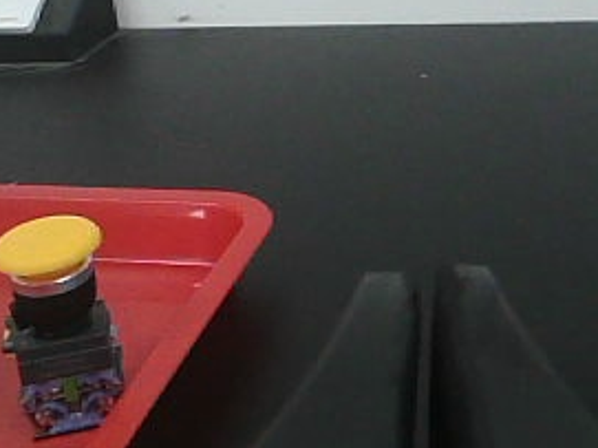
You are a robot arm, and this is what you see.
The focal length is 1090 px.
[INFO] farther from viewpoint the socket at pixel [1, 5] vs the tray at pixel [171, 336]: The socket.
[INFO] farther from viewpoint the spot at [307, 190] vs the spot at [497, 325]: The spot at [307, 190].
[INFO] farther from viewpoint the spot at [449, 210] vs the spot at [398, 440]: The spot at [449, 210].
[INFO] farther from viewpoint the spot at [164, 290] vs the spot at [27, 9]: The spot at [27, 9].
